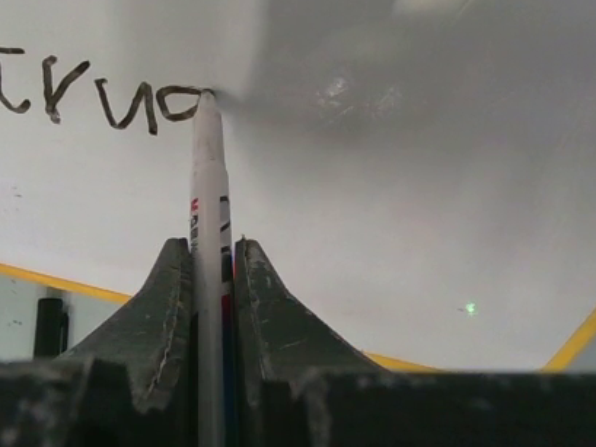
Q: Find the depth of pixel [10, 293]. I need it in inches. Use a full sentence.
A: Pixel [10, 293] appears at a camera distance of 11 inches.
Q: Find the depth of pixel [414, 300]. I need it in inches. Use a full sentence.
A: Pixel [414, 300] appears at a camera distance of 9 inches.
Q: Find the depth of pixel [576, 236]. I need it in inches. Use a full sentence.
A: Pixel [576, 236] appears at a camera distance of 8 inches.
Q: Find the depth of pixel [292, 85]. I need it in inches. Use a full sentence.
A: Pixel [292, 85] appears at a camera distance of 7 inches.
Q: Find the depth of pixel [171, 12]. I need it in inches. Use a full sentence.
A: Pixel [171, 12] appears at a camera distance of 6 inches.
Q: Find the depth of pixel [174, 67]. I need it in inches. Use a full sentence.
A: Pixel [174, 67] appears at a camera distance of 7 inches.
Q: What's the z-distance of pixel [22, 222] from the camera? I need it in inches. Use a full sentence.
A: From the lens, pixel [22, 222] is about 9 inches away.
